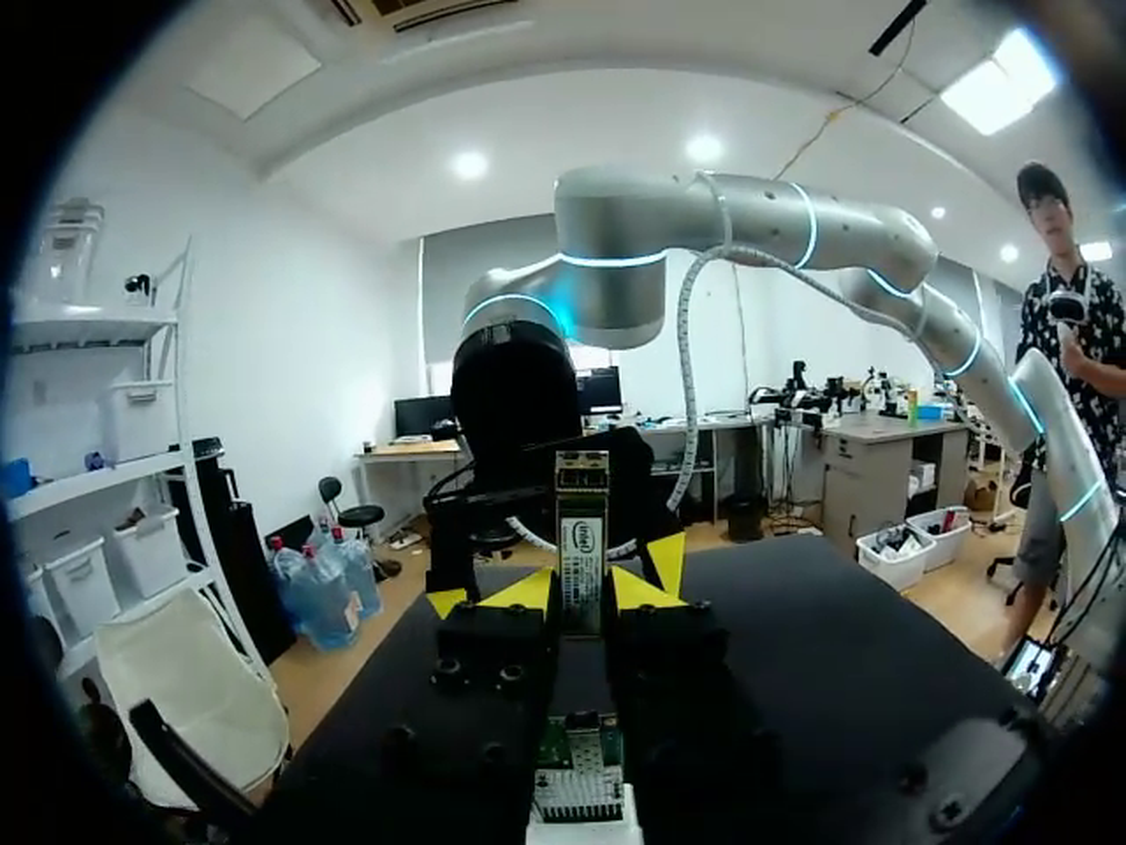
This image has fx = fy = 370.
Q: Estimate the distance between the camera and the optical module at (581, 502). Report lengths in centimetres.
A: 11.7
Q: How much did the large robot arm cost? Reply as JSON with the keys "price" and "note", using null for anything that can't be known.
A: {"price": null, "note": "The photo can't show what the robot arm cost."}
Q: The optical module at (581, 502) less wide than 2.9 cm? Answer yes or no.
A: Yes
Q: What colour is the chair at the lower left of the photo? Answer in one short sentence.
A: The chair is a creamy white.
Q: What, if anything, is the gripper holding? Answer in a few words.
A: A slim metal module labelled Intel
